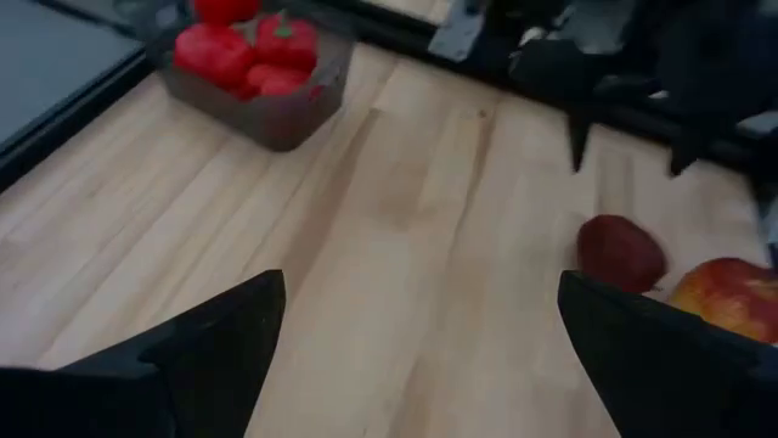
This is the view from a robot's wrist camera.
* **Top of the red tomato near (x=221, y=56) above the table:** 7.3 cm.
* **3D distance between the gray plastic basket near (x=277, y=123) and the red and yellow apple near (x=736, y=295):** 41.1 cm.
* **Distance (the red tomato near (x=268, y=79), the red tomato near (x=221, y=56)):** 5.4 cm.
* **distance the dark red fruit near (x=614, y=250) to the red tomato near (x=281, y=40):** 37.0 cm.
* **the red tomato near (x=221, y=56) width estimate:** 7.5 cm.
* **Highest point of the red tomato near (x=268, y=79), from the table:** 6.7 cm.
